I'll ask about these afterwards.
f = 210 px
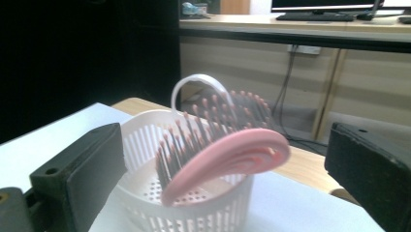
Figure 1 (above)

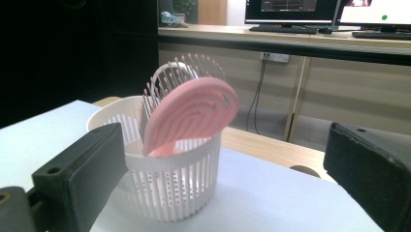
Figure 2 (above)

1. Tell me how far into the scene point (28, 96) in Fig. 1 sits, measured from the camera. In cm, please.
roughly 104.9 cm
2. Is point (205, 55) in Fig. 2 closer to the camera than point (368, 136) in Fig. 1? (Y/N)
N
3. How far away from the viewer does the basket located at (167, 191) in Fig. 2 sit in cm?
roughly 20.9 cm
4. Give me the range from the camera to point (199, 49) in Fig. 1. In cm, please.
roughly 156.9 cm
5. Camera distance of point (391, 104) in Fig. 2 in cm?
roughly 110.5 cm
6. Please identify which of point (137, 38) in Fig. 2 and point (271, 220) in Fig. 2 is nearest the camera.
point (271, 220) in Fig. 2
